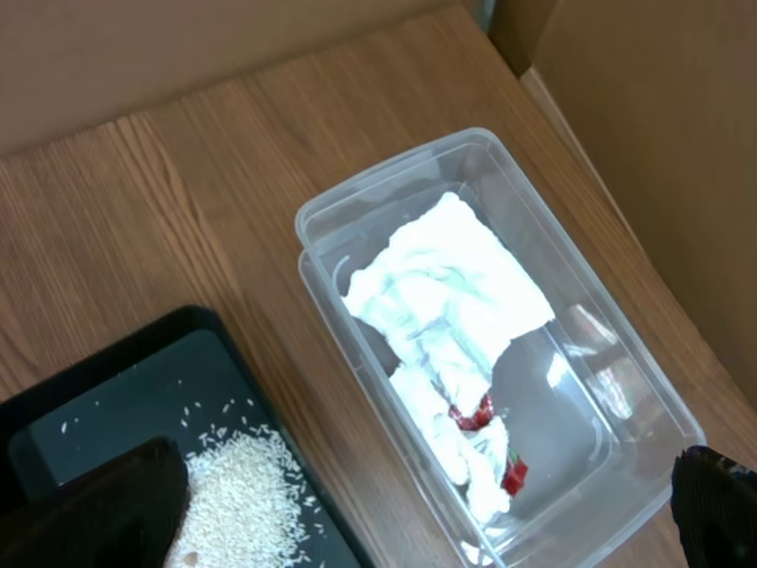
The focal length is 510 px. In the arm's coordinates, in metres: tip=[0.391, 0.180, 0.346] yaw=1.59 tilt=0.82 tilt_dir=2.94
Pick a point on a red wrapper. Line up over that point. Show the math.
Red wrapper: at (514, 475)
Spot straight below the gripper: (329, 464)
Offset right in the image ≈ 0.150 m
Offset up in the image ≈ -0.008 m
Image right, in the arm's axes = (cos(yaw), sin(yaw)) = (cos(1.59), sin(1.59)) = (-0.019, 1.000)
Image up, in the arm's axes = (-sin(yaw), cos(yaw)) = (-1.000, -0.019)
Move = offset right · image right + offset up · image up = 0.150 · (-0.019, 1.000) + (-0.008) · (-1.000, -0.019) = (0.005, 0.150) m
Target = tip + move = (0.391, 0.180) + (0.005, 0.150) = (0.396, 0.330) m
Distance to move = √(0.005² + 0.150²) = 0.150 m
Lined up before moving (within 0.02 m)? 0.150 ≥ 0.02, so no
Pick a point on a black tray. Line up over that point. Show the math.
Black tray: at (100, 411)
Spot straight below the gripper: (329, 464)
Offset right in the image ≈ -0.177 m
Offset up in the image ≈ 0.035 m
Image right, in the arm's axes = (cos(yaw), sin(yaw)) = (cos(1.59), sin(1.59)) = (-0.019, 1.000)
Image up, in the arm's axes = (-sin(yaw), cos(yaw)) = (-1.000, -0.019)
Move = offset right · image right + offset up · image up = -0.177 · (-0.019, 1.000) + 0.035 · (-1.000, -0.019) = (-0.032, -0.178) m
Target = tip + move = (0.391, 0.180) + (-0.032, -0.178) = (0.359, 0.002) m
Distance to move = √((-0.032)² + (-0.178)²) = 0.181 m
Lined up before moving (within 0.02 m)? 0.181 ≥ 0.02, so no
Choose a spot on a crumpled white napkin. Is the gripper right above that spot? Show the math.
Crumpled white napkin: at (440, 292)
Spot straight below the gripper: (329, 464)
Offset right in the image ≈ 0.082 m
Offset up in the image ≈ 0.142 m
Image right, in the arm's axes = (cos(yaw), sin(yaw)) = (cos(1.59), sin(1.59)) = (-0.019, 1.000)
Image up, in the arm's axes = (-sin(yaw), cos(yaw)) = (-1.000, -0.019)
Move = offset right · image right + offset up · image up = 0.082 · (-0.019, 1.000) + 0.142 · (-1.000, -0.019) = (-0.144, 0.079) m
Target = tip + move = (0.391, 0.180) + (-0.144, 0.079) = (0.247, 0.259) m
Distance to move = √((-0.144)² + 0.079²) = 0.164 m
Lined up (within 0.02 m)? 0.164 ≥ 0.02, so no
